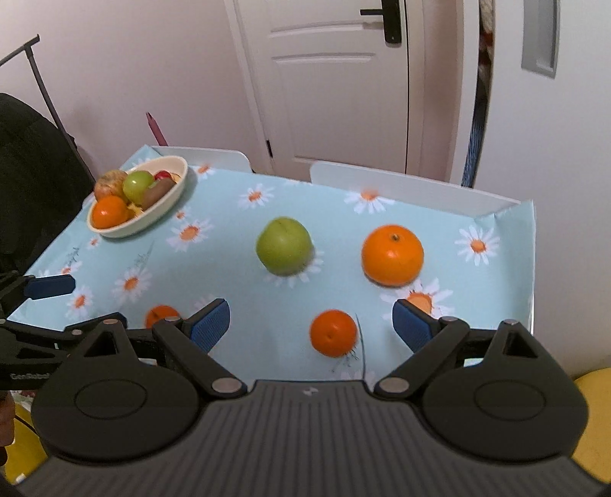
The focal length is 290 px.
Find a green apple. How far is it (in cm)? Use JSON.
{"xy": [283, 246], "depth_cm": 25.7}
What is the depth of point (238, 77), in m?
1.26
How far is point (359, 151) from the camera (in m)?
1.32
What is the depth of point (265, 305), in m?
0.26
